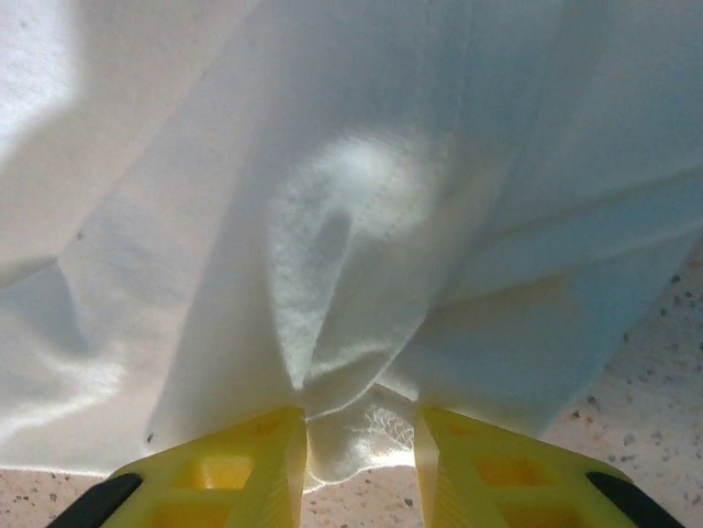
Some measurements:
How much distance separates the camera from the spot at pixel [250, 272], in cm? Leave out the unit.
9.4
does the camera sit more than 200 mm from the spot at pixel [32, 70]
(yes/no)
No
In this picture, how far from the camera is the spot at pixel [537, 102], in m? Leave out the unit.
0.079
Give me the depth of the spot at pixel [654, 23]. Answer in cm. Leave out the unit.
7.2
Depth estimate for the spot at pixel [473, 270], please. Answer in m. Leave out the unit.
0.090
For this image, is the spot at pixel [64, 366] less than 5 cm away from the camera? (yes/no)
No
